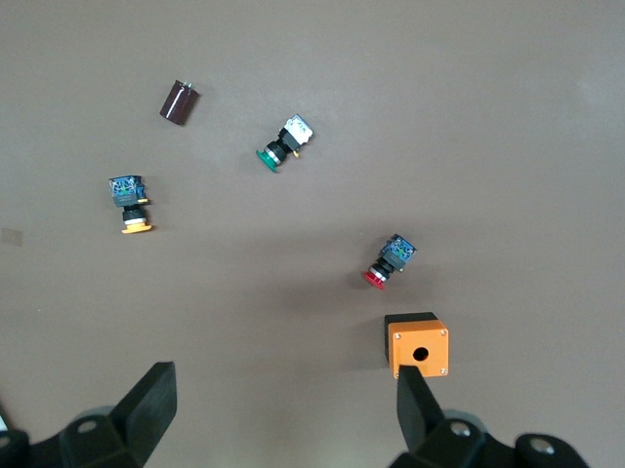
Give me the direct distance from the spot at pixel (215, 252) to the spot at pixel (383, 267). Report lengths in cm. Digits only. 24.6
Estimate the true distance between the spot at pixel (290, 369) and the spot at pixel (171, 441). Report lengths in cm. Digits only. 23.6
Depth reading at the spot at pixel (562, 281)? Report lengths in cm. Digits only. 57.2
